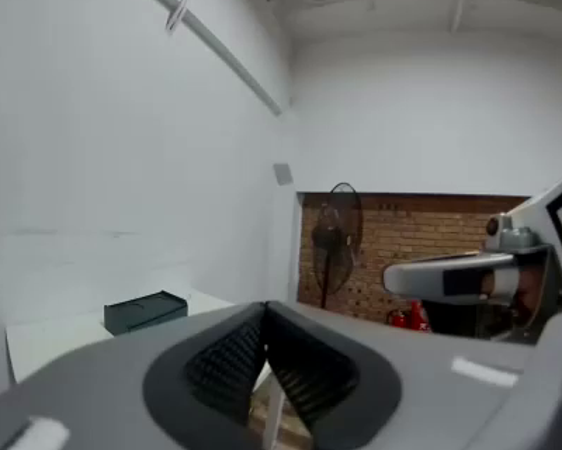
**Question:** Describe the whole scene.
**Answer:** A dark gripper with textured pads is in the foreground, with a dark green box on a white surface to the left. Behind it are tall white walls, a section of brick wall and a black standing fan. On the right is part of a grey and white mechanical device, with something red in the background near it.

**Question:** is the surface at 336,23 nearer to camera compared to the box at 144,312
**Answer:** No.

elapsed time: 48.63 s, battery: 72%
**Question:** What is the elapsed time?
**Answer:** The elapsed time is 48.63 s.

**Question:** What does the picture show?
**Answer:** It shows a gripper's-eye view of a white-walled room with a dark green box, a black fan and a brick wall section.

